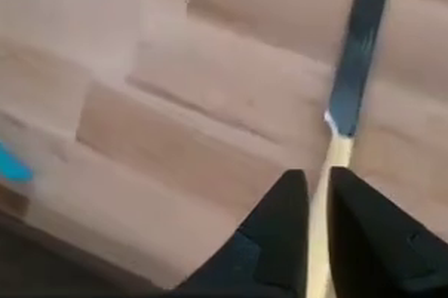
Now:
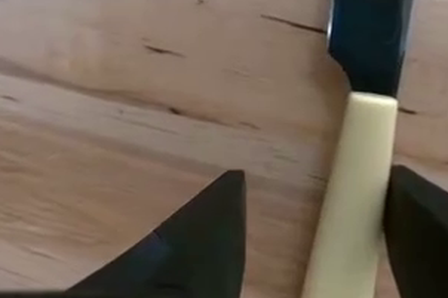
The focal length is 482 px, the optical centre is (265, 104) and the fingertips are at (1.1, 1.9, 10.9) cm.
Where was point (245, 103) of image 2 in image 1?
[283, 131]
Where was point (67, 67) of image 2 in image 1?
[211, 107]
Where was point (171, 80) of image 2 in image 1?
[253, 118]
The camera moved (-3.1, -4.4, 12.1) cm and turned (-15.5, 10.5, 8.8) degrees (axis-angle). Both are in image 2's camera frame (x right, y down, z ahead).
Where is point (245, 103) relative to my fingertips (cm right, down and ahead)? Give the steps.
Match in image 1: (283, 131)
Lens distortion: small
Corrected for the turn = (283, 131) rotated by (15.5, -10.5, -8.8) degrees = (187, 3)
Parallax in y = 3 - 103 = -100 px
Pixels from centre = 3 - 104 = -101 px
Depth = (focal length · move down - pixels from centre · move ahead) / parallax = (482 · (-4.4) - (-101) · 12.1) / (-100) = (-2120.8 - (-1222.1)) / (-100) = -898.7 / (-100) = 9.0 cm
Right of the camera = (x - centre x) · depth / focal length = (245 - 265) · 9.0 / 482 = -0.4 cm
Down from the camera = (y - centre y) · depth / focal length = (103 - 104) · 9.0 / 482 = 0.0 cm
From the fingertips = (right, down, depth) - fingertips = (-0.4, 0.0, 9.0) - (1.1, 1.9, 10.9) = (-1.5, -1.9, -1.9) cm
Is that point where the fingertips would close? no
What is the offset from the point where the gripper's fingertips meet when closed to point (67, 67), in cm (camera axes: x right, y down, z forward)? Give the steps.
Match in image 1: (211, 107)
Lens distortion: small
Corrected for the turn = (211, 107) rotated by (15.5, -10.5, -8.8) degrees = (106, -13)
Parallax in y = -13 - 67 = -80 px
Pixels from centre = -13 - 104 = -117 px
Depth = (focal length · move down - pixels from centre · move ahead) / parallax = (482 · (-4.4) - (-117) · 12.1) / (-80) = (-2120.8 - (-1415.7)) / (-80) = -705.1 / (-80) = 8.8 cm
Right of the camera = (x - centre x) · depth / focal length = (67 - 265) · 8.8 / 482 = -3.6 cm
Down from the camera = (y - centre y) · depth / focal length = (67 - 104) · 8.8 / 482 = -0.7 cm
From the fingertips = (right, down, depth) - fingertips = (-3.6, -0.7, 8.8) - (1.1, 1.9, 10.9) = (-4.7, -2.6, -2.1) cm
Is that point where the fingertips would close? no
